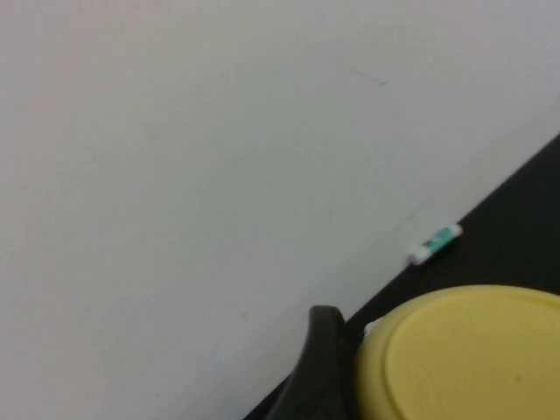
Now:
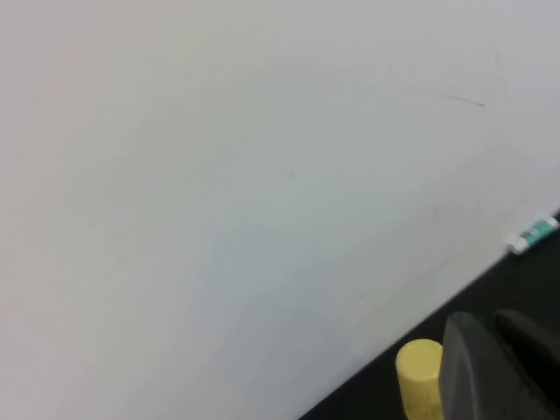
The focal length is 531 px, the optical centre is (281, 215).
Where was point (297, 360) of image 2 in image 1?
[166, 401]
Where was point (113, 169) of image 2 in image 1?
out of view
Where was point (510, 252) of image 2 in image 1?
[411, 263]
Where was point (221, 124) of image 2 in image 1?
[38, 51]
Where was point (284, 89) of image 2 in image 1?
[129, 16]
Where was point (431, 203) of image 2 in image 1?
[324, 195]
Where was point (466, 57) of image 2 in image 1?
[351, 20]
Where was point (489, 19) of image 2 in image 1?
out of view
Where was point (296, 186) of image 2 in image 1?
[152, 155]
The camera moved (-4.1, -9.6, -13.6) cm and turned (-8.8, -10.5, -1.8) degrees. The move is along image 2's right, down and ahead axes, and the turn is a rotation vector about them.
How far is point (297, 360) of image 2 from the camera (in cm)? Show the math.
Match in image 1: (166, 401)
Lens distortion: small
Corrected for the turn = (166, 401) rotated by (8.8, 10.5, 1.8) degrees = (264, 308)
Disparity in y = 308 - 360 = -52 px
Pixels from centre = 308 - 215 = 93 px
Depth = (focal length · move down - pixels from centre · move ahead) / disparity = (531 · (-9.6) - 93 · (-13.6)) / (-52) = (-5097.6 - (-1264.8)) / (-52) = -3832.8 / (-52) = 73.7 cm
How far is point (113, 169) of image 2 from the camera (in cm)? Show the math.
Match in image 1: out of view, so can't triangulate
Depth ≈ 51.0 cm
